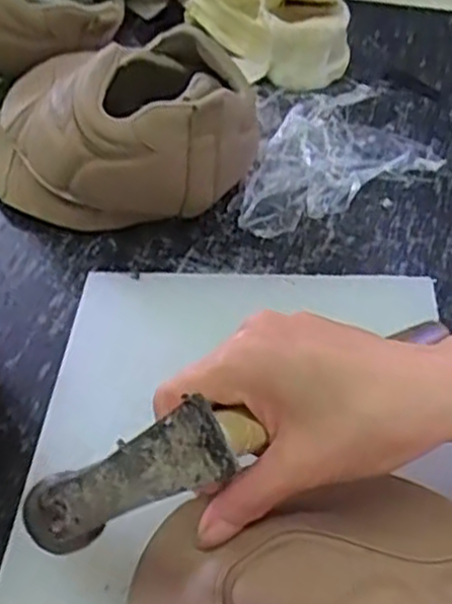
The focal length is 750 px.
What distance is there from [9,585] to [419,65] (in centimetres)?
51.5

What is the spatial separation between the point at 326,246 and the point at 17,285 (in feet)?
0.617

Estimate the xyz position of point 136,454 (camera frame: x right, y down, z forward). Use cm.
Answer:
(-2.7, 4.6, 22.5)

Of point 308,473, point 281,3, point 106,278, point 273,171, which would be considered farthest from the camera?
point 281,3

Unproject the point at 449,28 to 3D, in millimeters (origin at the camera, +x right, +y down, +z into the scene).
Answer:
(203, -246, 685)

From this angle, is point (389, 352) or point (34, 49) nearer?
point (389, 352)

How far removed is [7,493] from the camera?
1.162 ft

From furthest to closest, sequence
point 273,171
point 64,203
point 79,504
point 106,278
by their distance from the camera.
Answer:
1. point 273,171
2. point 64,203
3. point 106,278
4. point 79,504

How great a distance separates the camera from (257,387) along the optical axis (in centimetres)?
27.0

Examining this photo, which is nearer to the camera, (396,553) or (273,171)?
(396,553)

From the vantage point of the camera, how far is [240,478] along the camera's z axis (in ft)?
0.949

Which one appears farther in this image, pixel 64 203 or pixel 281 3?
pixel 281 3

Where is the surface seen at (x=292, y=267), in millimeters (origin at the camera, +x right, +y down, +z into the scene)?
(42, -21, 466)

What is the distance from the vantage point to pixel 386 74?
24.35 inches

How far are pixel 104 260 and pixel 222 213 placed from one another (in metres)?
0.085

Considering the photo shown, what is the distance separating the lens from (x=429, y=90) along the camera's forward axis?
0.605 metres

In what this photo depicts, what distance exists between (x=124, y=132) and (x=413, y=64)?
0.311 metres

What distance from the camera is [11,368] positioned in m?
0.412

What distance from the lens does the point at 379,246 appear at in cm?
47.1

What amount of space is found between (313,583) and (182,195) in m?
0.257

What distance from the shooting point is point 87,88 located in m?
0.441

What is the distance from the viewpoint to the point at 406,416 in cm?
26.1

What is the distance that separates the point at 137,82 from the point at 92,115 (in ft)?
0.464
